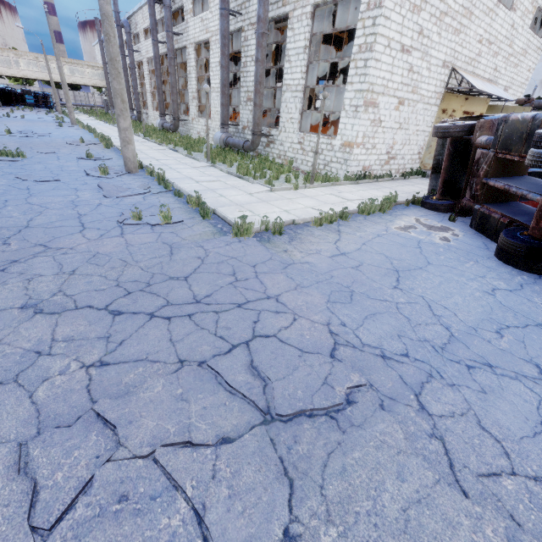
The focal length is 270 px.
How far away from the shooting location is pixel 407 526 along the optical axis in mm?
1869

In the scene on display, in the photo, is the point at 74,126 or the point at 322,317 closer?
the point at 322,317

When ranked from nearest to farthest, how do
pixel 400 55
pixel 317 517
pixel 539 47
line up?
pixel 317 517 → pixel 400 55 → pixel 539 47

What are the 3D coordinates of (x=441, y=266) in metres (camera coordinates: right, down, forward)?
(3.57, -0.10, 5.66)

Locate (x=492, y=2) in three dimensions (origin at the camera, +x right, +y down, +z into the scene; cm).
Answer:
(1103, -1335, 1350)

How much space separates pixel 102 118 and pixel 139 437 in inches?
1793

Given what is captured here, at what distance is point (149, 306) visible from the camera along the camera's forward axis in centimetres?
374

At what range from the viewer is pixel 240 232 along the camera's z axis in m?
6.04

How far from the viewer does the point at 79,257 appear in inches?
186

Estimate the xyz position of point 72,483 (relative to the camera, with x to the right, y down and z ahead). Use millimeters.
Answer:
(-1416, 1512, 1932)

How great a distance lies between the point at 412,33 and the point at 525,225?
10174 mm

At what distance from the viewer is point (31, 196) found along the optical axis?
7312mm

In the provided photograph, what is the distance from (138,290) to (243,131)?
58.4 ft

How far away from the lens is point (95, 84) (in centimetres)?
4862

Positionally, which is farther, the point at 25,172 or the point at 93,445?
the point at 25,172

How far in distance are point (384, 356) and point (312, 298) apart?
134 centimetres

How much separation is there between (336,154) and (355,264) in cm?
954

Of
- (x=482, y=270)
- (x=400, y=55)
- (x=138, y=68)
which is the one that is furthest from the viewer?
(x=138, y=68)

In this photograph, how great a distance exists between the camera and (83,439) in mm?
2182

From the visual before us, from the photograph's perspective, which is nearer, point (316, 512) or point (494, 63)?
point (316, 512)

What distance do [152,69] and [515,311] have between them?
4076 cm

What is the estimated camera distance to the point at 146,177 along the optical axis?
10.4m

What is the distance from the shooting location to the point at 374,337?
359 cm
